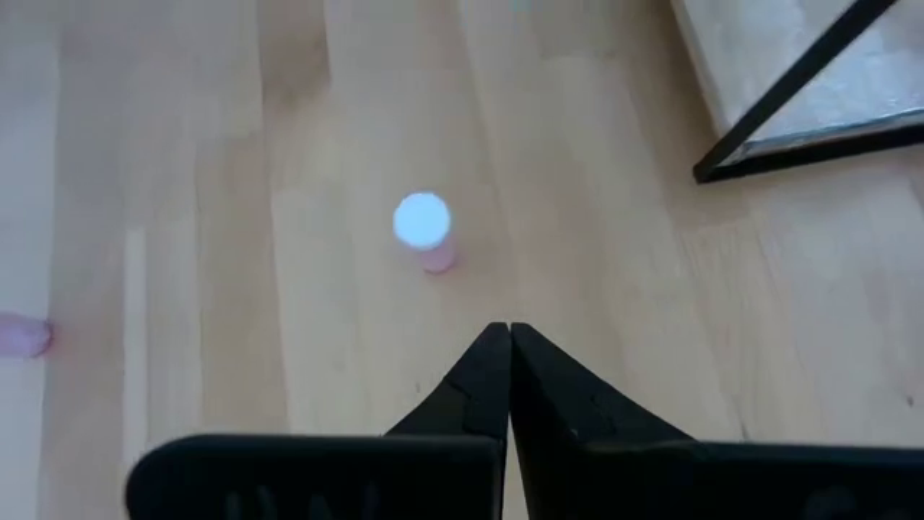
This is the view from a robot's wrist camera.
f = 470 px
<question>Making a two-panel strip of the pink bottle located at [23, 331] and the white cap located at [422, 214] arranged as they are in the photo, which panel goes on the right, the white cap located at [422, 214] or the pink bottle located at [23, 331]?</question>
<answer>the white cap</answer>
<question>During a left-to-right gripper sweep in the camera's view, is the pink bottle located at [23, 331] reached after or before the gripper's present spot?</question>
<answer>before</answer>
